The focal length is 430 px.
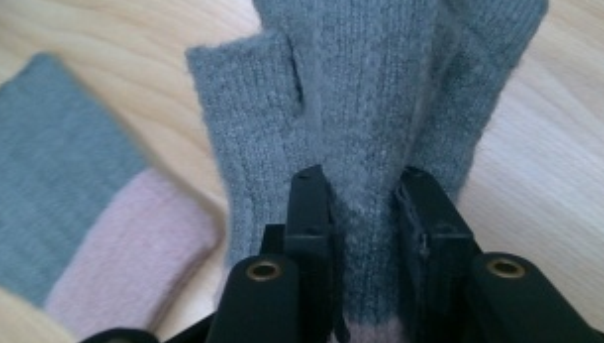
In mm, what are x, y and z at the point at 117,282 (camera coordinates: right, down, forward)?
(-91, 55, 218)

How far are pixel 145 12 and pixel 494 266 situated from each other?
238 millimetres

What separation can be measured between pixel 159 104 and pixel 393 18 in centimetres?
17.6

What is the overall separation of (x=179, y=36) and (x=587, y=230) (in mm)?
226

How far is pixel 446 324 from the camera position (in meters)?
0.075

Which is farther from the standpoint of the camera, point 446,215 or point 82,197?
point 82,197

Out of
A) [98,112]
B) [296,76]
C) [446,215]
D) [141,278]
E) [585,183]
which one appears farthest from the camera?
[98,112]

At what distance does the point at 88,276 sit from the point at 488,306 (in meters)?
0.211

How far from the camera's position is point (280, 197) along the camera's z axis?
0.387 ft

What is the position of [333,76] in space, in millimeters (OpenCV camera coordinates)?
(7, -20, 88)

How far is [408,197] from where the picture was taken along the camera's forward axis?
86 mm

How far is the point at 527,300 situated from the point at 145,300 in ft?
0.630

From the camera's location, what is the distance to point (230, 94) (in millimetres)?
116

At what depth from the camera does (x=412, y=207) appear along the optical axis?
83 millimetres

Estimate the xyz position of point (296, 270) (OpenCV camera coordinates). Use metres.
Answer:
(-0.001, 0.016, 0.069)

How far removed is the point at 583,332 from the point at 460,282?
0.070 feet

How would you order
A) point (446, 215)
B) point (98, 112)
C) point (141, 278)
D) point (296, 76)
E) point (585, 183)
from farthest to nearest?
1. point (98, 112)
2. point (141, 278)
3. point (585, 183)
4. point (296, 76)
5. point (446, 215)

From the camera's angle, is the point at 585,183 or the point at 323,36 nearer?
the point at 323,36

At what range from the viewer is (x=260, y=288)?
2.57 inches

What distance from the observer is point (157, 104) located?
0.768 feet

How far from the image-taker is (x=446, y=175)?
11.5cm

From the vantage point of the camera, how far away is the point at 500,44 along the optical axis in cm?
12.1

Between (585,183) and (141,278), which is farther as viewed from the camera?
(141,278)
